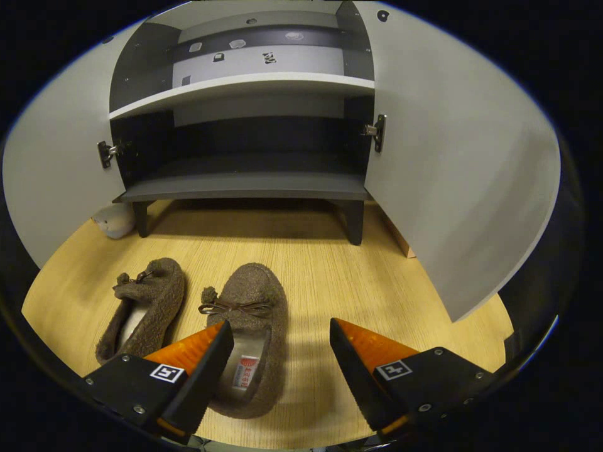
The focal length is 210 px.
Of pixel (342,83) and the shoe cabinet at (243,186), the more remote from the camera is the shoe cabinet at (243,186).
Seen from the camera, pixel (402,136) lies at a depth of nineteen centimetres.
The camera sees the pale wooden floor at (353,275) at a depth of thirty-three centimetres.
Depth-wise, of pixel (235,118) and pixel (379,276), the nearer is pixel (379,276).
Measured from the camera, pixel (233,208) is forty-nine centimetres away.
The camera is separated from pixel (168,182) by thirty-three centimetres.
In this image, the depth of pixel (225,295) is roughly twenty-one centimetres.
